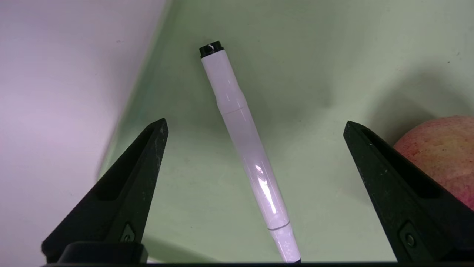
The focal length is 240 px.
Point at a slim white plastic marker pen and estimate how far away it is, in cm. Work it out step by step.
Position in the image: (229, 95)
Opposite edges: (241, 158), (263, 149)
Size in the image = √((263 − 241)² + (158 − 149)²) = 24 px
Actual size ≈ 1.4 cm
Depth = focal length × actual size / size in the image = 240 × 1.4 / 24 = 14.0 cm
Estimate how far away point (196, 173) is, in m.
0.153
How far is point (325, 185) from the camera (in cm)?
15.9
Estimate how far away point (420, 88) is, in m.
0.142
